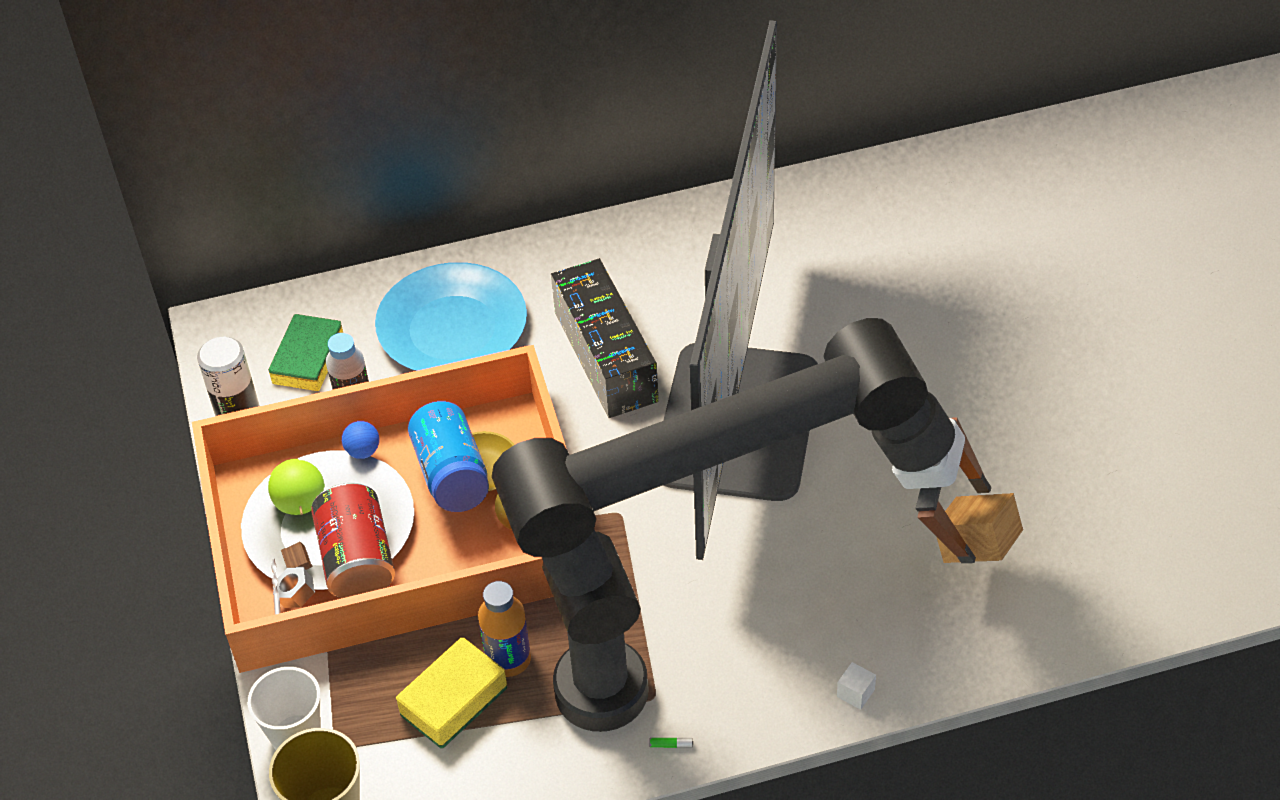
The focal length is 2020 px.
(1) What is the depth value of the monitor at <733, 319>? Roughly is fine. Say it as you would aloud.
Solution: two hundred fifteen centimetres
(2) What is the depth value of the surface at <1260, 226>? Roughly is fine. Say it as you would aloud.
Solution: two hundred fifty-four centimetres
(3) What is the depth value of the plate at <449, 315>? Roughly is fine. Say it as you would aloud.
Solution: two hundred forty-nine centimetres
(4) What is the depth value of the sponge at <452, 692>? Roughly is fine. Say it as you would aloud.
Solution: two hundred ten centimetres
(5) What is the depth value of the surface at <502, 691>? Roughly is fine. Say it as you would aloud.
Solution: two hundred fourteen centimetres
